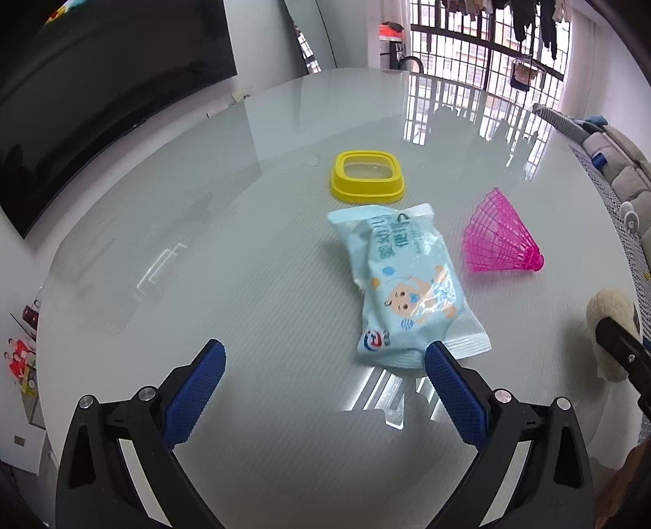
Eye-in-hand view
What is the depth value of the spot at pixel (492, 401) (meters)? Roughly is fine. 0.06 m
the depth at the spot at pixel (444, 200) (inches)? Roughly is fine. 9 in
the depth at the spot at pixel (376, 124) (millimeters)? 333 mm
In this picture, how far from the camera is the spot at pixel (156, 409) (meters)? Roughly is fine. 0.06 m
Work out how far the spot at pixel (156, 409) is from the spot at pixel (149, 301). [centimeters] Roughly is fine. 15 cm
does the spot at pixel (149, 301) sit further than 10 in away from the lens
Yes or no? no
